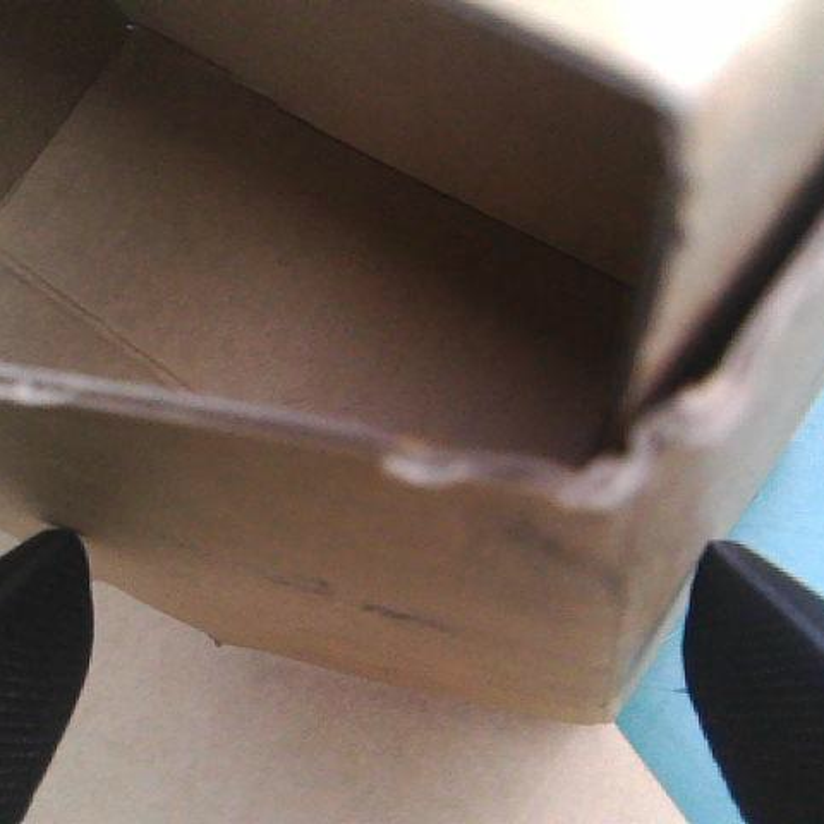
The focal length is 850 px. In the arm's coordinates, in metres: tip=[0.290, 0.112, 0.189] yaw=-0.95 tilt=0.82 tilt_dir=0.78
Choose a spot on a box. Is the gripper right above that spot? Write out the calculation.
Box: pixel (323, 385)
Spot straight below the gripper: (452, 677)
Error right in the image: about -0.038 m
Error up in the image: about 0.085 m
Image right, in the arm's axes = (cos(yaw), sin(yaw)) = (cos(-0.95), sin(-0.95)) = (0.582, -0.813)
Image up, in the arm's axes = (-sin(yaw), cos(yaw)) = (0.813, 0.582)
Move = error right * image right + error up * image up = -0.038 * (0.582, -0.813) + 0.085 * (0.813, 0.582) = (0.047, 0.080) m
Target = tip + move = (0.290, 0.112) + (0.047, 0.080) = (0.337, 0.192) m
Length of the move = sqrt(0.047^2 + 0.080^2) = 0.093 m
Lined up (within 0.02 m)? 0.093 >= 0.02, so no
